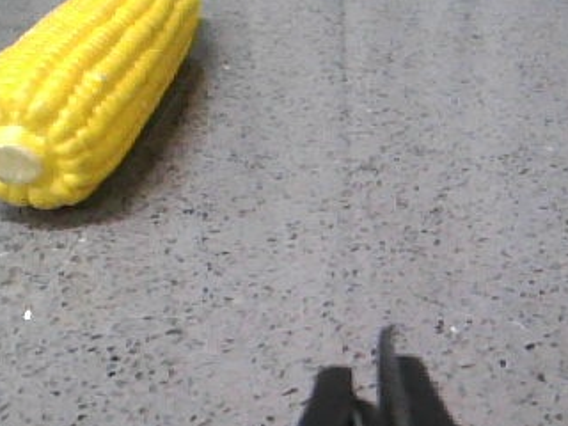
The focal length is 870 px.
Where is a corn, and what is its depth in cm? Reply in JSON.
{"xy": [80, 89], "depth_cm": 27.0}
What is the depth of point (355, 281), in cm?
25.2
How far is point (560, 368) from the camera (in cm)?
22.0
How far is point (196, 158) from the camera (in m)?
0.316
